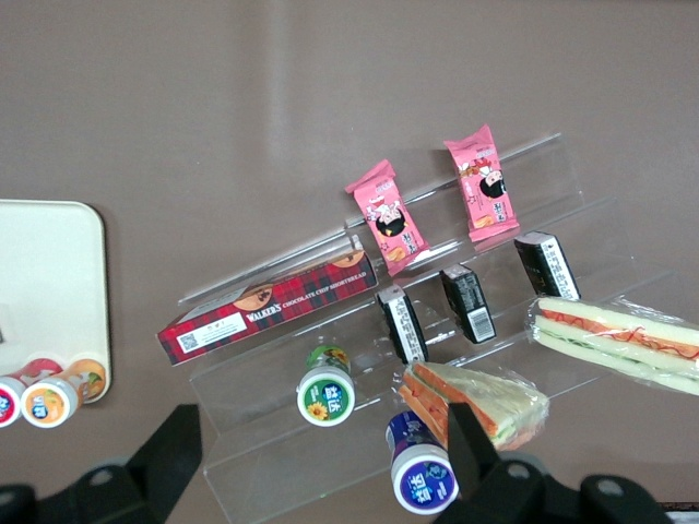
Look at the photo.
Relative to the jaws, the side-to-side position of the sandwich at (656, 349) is 10 inches to the right.
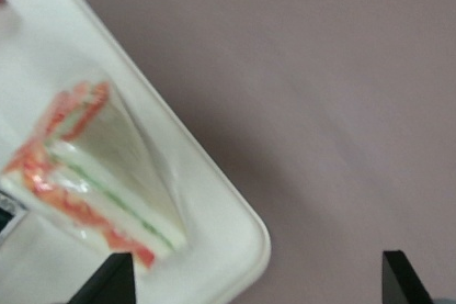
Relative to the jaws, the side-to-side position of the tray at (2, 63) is 8 inches to the left.
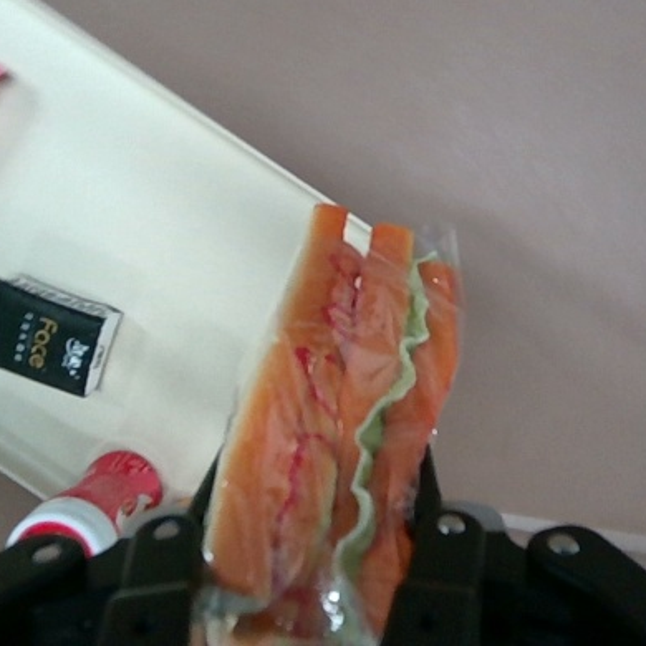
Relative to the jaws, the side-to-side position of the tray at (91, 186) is 6 inches to the left.
